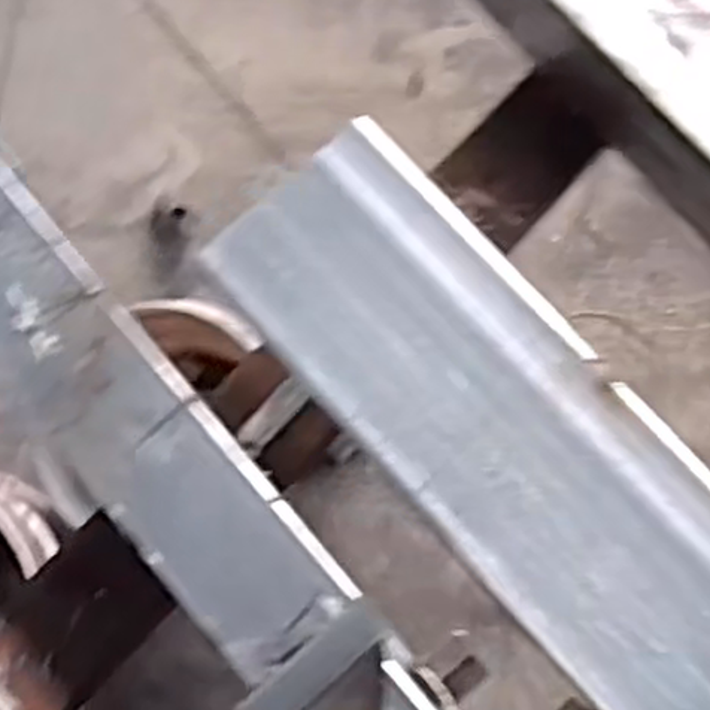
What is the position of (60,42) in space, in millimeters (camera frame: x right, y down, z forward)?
(-405, -430, 1463)

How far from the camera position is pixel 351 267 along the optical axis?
2.329ft

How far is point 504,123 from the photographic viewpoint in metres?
0.776

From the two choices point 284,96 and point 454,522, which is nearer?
point 454,522

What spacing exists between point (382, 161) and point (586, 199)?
0.772 metres

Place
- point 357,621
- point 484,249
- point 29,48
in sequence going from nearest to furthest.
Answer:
point 357,621 < point 484,249 < point 29,48

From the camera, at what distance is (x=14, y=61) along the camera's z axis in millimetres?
1452

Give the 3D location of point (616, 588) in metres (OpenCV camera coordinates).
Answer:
(0.158, 0.139, 0.666)

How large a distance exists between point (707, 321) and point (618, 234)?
0.516 feet

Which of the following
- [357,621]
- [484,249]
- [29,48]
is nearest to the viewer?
[357,621]

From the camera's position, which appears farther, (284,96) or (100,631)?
(284,96)

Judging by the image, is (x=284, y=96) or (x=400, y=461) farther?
(x=284, y=96)

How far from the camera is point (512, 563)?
2.190 ft

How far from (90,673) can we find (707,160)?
0.524 m

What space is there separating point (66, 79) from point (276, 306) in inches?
36.12

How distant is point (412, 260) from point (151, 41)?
0.913m

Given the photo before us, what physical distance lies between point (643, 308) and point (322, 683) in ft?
2.909

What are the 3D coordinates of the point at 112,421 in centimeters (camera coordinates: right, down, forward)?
(-14.6, 3.9, 65.6)

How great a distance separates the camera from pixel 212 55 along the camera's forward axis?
4.810ft

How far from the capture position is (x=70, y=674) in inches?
28.83

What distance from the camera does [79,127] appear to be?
1439mm

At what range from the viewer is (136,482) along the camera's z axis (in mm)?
654

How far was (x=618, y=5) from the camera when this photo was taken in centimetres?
68.3
